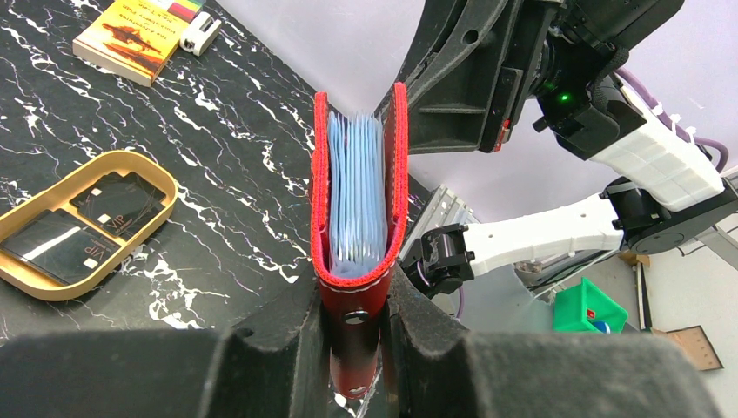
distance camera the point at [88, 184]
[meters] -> Approx. 0.452 m.
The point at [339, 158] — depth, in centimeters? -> Approx. 10.5 cm.
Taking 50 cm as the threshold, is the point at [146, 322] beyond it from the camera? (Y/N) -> N.
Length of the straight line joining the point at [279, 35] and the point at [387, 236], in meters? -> Approx. 0.832 m.
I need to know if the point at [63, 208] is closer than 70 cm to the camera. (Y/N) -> Y.
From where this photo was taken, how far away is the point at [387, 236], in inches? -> Approx. 3.6 in.
